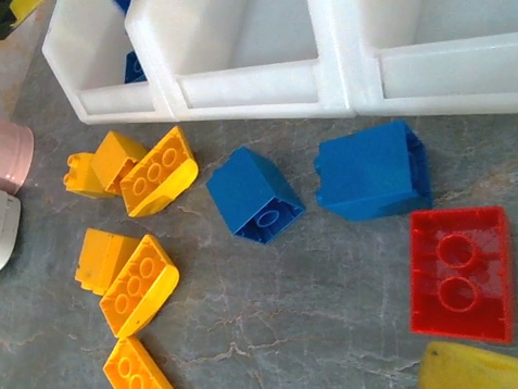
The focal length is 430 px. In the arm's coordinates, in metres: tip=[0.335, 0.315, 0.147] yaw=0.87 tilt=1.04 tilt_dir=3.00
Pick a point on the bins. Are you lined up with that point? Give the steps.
Bins: at (331, 76)
Spot straight below the gripper: (405, 362)
Gap right in the picture ~ 0.004 m
Gap up in the picture ~ 0.120 m
Picture right, in the arm's axes = (cos(yaw), sin(yaw)) = (cos(0.87), sin(0.87)) = (0.645, 0.764)
Picture up, in the arm's axes = (-sin(yaw), cos(yaw)) = (-0.764, 0.645)
Move = gap right * picture right + gap up * picture up = 0.004 * (0.645, 0.764) + 0.120 * (-0.764, 0.645) = (-0.089, 0.080) m
Target = tip + move = (0.335, 0.315) + (-0.089, 0.080) = (0.246, 0.395) m
Length of the move = sqrt((-0.089)**2 + 0.080**2) = 0.120 m
Lined up (within 0.02 m)? 0.120 >= 0.02, so no
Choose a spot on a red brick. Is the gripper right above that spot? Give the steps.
Red brick: at (462, 272)
Spot straight below the gripper: (405, 362)
Gap right in the picture ~ 0.032 m
Gap up in the picture ~ 0.032 m
Picture right, in the arm's axes = (cos(yaw), sin(yaw)) = (cos(0.87), sin(0.87)) = (0.645, 0.764)
Picture up, in the arm's axes = (-sin(yaw), cos(yaw)) = (-0.764, 0.645)
Move = gap right * picture right + gap up * picture up = 0.032 * (0.645, 0.764) + 0.032 * (-0.764, 0.645) = (-0.004, 0.045) m
Target = tip + move = (0.335, 0.315) + (-0.004, 0.045) = (0.331, 0.360) m
Length of the move = sqrt((-0.004)**2 + 0.045**2) = 0.045 m
Lined up (within 0.02 m)? 0.045 >= 0.02, so no
